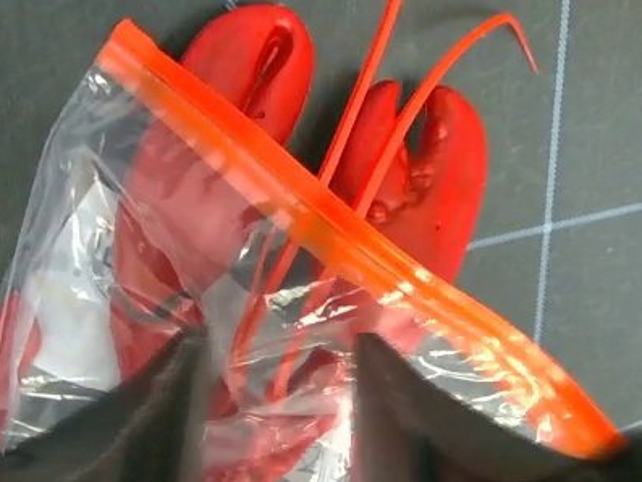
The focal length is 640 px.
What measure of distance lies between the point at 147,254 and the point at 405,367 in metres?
0.070

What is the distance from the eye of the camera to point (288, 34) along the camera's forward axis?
0.158 metres

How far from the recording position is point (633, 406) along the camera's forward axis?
287 mm

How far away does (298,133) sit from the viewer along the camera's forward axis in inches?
7.14

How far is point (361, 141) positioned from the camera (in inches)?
6.68

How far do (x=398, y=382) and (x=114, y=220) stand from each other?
3.30 inches

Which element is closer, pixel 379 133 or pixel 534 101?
pixel 379 133

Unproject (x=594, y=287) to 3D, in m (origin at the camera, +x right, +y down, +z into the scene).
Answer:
(0.106, 0.018, 0.251)

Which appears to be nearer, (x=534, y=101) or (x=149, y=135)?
(x=149, y=135)

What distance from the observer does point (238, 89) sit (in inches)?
6.16

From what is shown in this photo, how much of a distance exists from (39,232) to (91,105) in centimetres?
3.5

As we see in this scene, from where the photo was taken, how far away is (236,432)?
145mm

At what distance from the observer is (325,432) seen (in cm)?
14.6

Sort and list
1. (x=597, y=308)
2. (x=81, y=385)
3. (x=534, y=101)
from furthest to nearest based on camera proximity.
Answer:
(x=597, y=308) → (x=534, y=101) → (x=81, y=385)

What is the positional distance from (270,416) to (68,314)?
0.195 ft

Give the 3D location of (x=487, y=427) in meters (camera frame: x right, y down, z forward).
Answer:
(0.022, 0.025, 0.086)

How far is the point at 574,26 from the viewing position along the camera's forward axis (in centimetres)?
20.8

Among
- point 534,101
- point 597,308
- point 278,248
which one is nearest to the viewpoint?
point 278,248

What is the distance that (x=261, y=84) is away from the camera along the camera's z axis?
6.26 inches

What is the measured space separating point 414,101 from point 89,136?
0.087m

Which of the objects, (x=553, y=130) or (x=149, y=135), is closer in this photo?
(x=149, y=135)

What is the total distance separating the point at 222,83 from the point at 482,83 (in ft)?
0.287

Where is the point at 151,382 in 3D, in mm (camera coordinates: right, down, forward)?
(-29, 24, 105)
